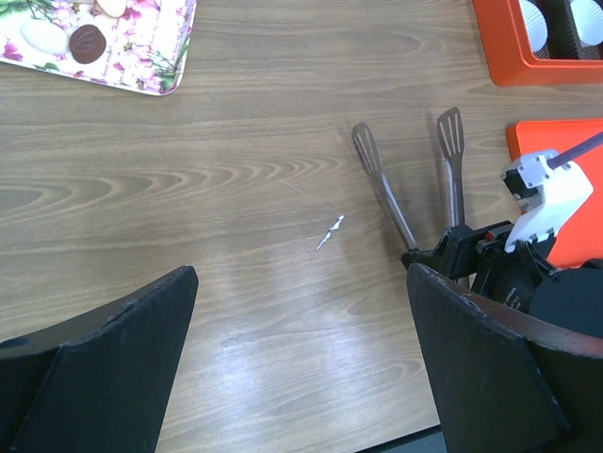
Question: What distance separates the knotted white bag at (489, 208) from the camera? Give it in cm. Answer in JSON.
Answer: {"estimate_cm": null}

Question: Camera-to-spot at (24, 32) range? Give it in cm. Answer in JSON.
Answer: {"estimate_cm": 33.0}

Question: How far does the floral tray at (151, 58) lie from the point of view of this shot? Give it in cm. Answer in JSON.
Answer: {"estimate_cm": 36.0}

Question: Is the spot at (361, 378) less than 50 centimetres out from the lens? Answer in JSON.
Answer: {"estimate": true}

